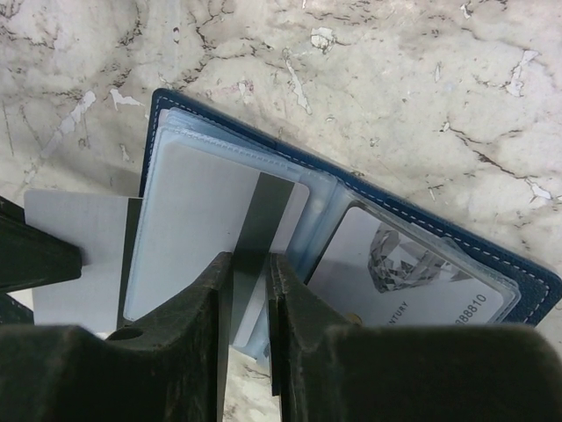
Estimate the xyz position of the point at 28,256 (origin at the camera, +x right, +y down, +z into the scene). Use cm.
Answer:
(-9.4, 1.7, 13.8)

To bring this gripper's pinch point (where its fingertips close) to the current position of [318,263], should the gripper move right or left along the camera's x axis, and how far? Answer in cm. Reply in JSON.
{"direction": "right", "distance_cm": 2.5}

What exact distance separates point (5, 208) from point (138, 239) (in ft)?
0.159

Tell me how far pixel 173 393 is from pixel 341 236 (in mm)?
87

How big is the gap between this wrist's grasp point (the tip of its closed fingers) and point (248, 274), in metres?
0.007

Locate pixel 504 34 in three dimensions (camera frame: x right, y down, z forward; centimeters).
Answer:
(6.0, -4.8, 10.5)

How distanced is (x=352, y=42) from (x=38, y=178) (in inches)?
7.74

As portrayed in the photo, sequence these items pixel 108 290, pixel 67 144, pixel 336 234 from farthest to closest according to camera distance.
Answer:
pixel 67 144 > pixel 108 290 > pixel 336 234

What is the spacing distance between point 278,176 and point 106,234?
0.245 feet

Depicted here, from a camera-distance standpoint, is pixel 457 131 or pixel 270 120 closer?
pixel 457 131

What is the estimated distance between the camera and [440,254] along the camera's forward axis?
11.9cm

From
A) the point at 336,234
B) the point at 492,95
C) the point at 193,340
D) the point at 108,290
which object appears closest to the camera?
the point at 193,340

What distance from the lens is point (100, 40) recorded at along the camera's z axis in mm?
166

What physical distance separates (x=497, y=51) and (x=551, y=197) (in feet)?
0.145

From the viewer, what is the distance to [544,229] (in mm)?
115

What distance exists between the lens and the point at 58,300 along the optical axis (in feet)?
0.536

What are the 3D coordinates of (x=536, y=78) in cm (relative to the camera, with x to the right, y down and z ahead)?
(6.9, -3.6, 10.4)

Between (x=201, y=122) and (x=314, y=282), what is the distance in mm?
73

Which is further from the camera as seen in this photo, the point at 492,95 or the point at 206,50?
the point at 206,50

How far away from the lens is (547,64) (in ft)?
0.337

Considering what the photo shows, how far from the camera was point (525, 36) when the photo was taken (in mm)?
103

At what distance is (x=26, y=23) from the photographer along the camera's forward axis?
0.602 feet

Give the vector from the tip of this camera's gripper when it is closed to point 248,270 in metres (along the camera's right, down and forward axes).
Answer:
(-0.001, 0.004, 0.003)

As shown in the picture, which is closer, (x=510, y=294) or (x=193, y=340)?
(x=193, y=340)

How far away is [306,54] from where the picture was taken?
129 mm

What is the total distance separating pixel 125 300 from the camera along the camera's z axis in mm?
172

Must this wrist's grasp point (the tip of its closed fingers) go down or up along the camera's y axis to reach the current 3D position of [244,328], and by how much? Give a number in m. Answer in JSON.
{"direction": "down", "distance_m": 0.031}
